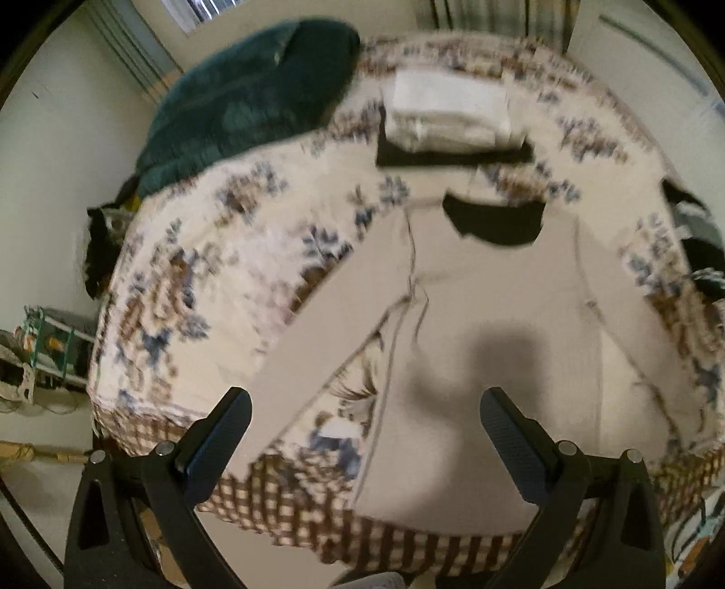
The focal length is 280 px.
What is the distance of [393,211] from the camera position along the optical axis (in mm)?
434

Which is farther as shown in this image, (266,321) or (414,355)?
(266,321)

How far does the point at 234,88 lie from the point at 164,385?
30.19 inches

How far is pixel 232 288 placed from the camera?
0.459m

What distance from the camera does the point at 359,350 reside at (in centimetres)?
36.8

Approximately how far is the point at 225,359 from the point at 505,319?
427mm

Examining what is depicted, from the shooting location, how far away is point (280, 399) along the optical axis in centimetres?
36.8

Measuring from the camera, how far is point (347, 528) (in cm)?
28.4

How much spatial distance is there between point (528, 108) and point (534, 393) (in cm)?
60.8

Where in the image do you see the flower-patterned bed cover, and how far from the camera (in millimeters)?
[195, 254], 519 millimeters

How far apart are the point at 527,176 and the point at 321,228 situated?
1.249ft

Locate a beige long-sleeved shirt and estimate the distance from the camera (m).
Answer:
(494,317), 0.340 m

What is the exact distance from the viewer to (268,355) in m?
0.396

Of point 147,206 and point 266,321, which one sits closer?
point 266,321

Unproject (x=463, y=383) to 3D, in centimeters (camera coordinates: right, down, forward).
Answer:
(12.3, 9.8, 32.3)

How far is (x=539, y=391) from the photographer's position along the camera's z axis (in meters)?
0.292

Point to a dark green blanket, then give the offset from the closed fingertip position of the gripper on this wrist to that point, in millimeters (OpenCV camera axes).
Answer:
(245, 104), offset (-291, -523, 382)

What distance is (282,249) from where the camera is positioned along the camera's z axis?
18.05 inches

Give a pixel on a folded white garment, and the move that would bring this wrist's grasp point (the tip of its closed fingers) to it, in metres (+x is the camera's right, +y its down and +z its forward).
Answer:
(449,113), offset (0.126, -0.314, 0.199)

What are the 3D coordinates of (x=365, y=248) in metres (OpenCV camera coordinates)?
(0.002, -0.083, 0.419)

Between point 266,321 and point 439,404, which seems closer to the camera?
point 439,404
